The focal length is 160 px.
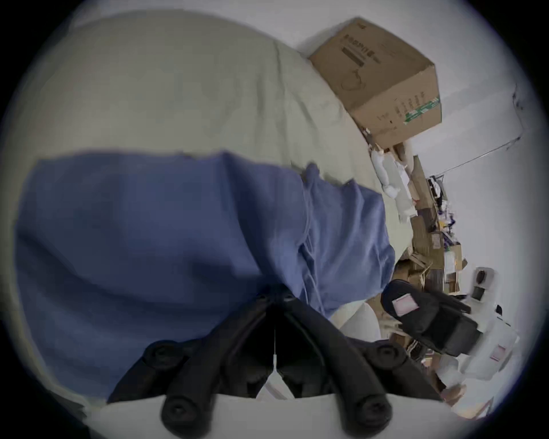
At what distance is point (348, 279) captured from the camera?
0.556 feet

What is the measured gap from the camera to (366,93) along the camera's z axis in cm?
47.0

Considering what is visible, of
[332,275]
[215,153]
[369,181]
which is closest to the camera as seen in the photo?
[215,153]

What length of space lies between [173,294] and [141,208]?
0.062 m

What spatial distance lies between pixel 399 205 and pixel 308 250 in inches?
24.48

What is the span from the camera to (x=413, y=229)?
3.568ft

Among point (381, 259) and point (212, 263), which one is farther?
point (381, 259)

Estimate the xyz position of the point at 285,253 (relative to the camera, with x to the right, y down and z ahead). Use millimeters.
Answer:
(8, 26, 125)

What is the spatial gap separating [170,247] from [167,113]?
121 millimetres

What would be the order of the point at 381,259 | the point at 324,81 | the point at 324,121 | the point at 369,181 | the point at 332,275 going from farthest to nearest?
the point at 324,81, the point at 369,181, the point at 324,121, the point at 381,259, the point at 332,275

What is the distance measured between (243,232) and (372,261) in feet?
0.572

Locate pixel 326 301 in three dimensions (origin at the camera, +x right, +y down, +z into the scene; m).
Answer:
(0.056, 0.088, 0.157)

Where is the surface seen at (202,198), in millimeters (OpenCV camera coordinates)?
(-55, -16, 116)

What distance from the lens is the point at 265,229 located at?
0.121m

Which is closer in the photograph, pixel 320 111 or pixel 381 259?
pixel 381 259

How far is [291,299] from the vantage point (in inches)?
3.24

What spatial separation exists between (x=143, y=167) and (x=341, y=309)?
0.254m

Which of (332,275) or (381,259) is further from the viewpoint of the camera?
(381,259)

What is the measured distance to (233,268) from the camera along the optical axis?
0.113m

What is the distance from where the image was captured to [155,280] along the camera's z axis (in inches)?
3.21

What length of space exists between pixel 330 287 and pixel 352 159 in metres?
0.303

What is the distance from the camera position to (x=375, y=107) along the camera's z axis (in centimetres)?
49.9

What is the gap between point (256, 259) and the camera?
12.1cm
